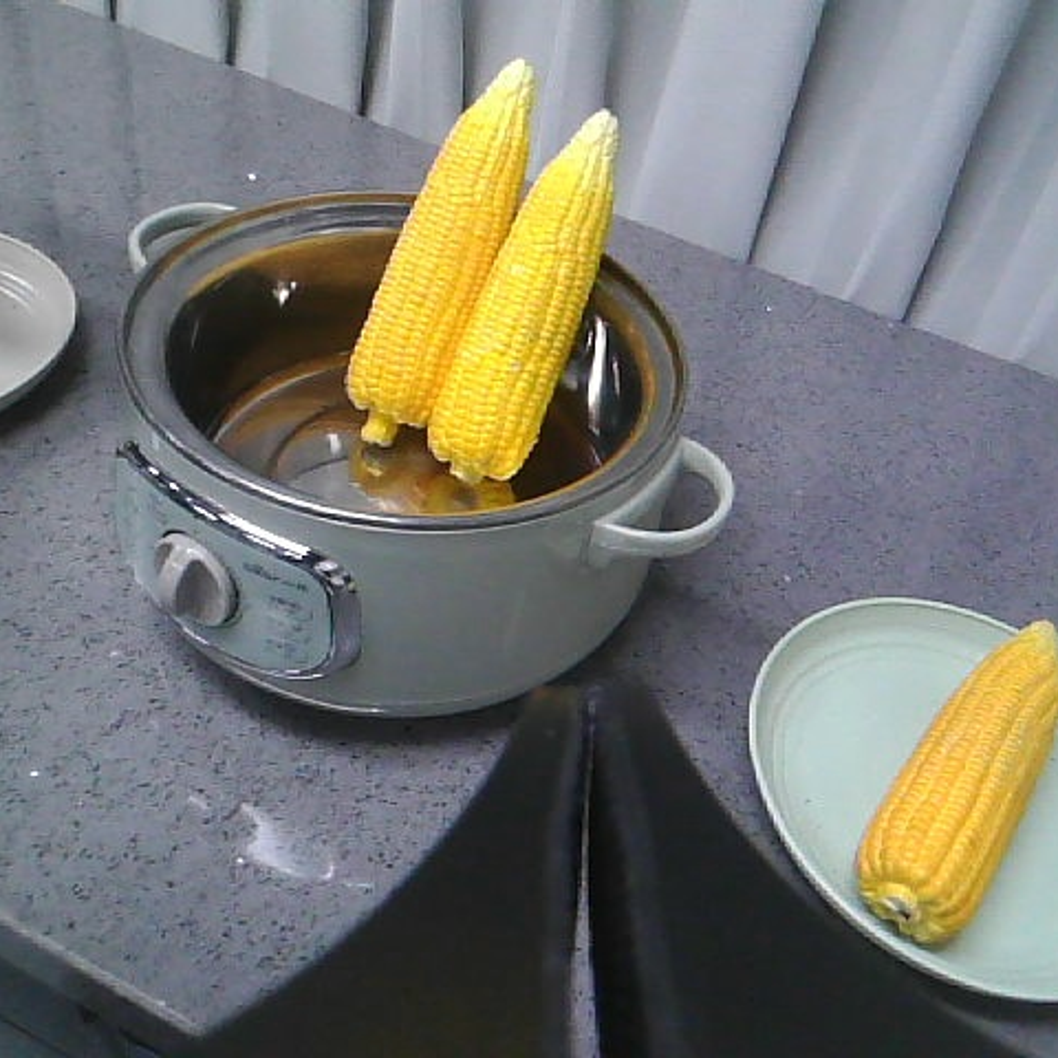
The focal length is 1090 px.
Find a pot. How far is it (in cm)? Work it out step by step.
Location: (333, 567)
Endpoints: (119, 448), (721, 463)
Size in the image = sqrt((721 - 119)^2 + (463 - 448)^2) = 602 px
Physical size ≈ 23.6 cm
Depth = focal length * physical size / size in the image = 1090 * 23.6 / 602 = 42.7 cm
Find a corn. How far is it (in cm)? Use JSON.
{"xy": [935, 843], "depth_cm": 42.2}
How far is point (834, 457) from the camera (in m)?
0.677
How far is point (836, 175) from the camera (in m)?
0.779
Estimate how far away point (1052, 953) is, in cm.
44.4
